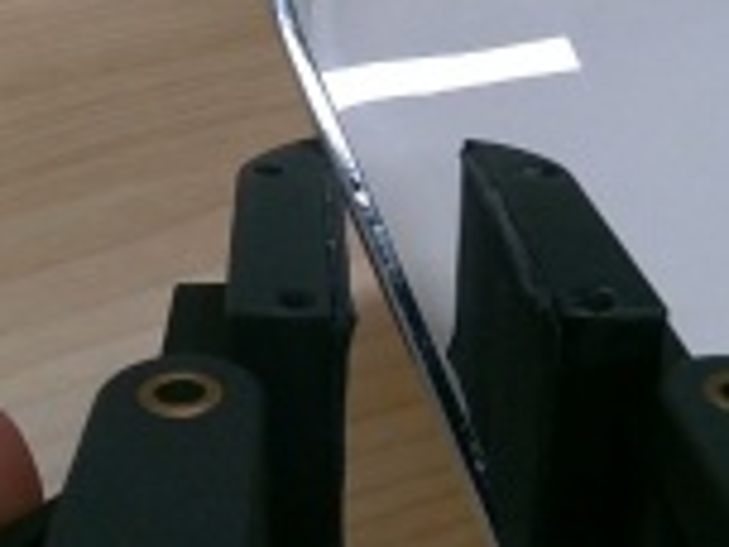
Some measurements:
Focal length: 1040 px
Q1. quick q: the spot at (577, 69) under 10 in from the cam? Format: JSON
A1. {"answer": true}

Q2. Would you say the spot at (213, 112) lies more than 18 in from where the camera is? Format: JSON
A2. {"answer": false}

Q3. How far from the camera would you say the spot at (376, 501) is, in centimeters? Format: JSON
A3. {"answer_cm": 17.7}

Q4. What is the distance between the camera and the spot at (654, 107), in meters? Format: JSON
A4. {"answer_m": 0.162}

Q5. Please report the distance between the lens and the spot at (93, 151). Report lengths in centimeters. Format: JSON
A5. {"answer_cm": 19.4}

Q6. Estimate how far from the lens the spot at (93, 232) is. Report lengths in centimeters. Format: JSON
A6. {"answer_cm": 18.6}

